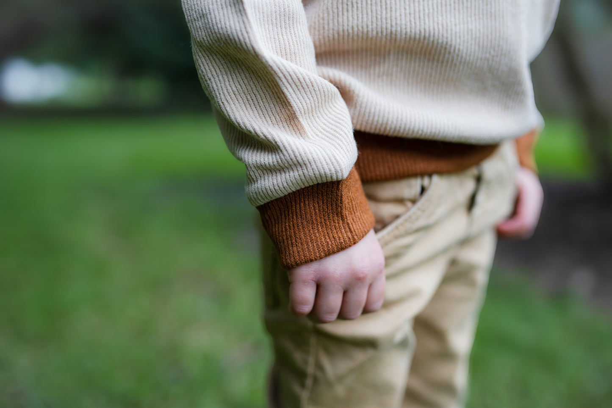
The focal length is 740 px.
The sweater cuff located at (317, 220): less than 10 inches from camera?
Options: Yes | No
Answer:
No
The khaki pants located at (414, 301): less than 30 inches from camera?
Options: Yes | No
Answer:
Yes
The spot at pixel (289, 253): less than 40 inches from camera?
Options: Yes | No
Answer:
Yes
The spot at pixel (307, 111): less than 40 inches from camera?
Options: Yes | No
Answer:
Yes
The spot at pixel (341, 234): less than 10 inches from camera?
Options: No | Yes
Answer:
No
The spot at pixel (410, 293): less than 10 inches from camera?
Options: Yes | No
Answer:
No
